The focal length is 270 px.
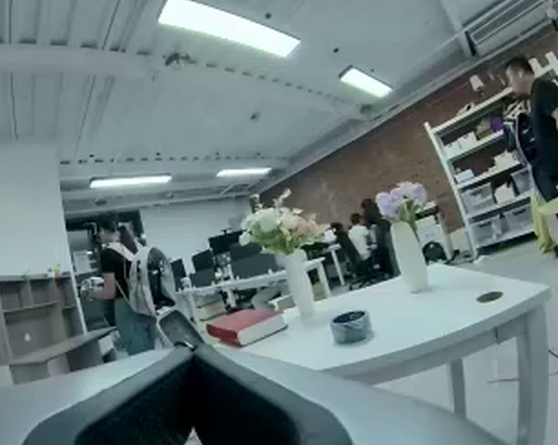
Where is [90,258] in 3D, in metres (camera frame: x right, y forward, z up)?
(-3.005, 3.737, -0.621)

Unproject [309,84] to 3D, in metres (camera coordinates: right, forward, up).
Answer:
(0.467, 3.534, 1.807)

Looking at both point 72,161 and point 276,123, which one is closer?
point 72,161

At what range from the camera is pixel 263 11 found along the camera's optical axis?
2050mm

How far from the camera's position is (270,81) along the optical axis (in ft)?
10.268

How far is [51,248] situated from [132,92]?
1.762 m

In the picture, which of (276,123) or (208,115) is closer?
(208,115)

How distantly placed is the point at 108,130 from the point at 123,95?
63.4 cm

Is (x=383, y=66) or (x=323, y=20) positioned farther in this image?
(x=383, y=66)

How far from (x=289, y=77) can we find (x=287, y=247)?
2.896 m

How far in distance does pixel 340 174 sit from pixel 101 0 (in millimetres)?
4715

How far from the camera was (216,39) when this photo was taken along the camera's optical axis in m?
2.146

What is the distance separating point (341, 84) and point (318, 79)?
528 mm

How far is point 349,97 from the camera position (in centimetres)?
429.3

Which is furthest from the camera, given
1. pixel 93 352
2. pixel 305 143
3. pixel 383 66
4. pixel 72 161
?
pixel 305 143

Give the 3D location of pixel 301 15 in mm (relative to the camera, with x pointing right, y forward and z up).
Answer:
(319, 2266, 1896)

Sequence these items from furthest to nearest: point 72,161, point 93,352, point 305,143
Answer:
point 305,143 > point 72,161 > point 93,352

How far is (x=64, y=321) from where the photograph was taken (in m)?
1.764

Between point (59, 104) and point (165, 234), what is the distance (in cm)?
282.5

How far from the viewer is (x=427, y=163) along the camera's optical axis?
439.7 cm

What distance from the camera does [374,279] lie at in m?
4.403

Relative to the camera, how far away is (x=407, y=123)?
4.531 m

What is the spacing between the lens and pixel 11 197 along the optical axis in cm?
180.6
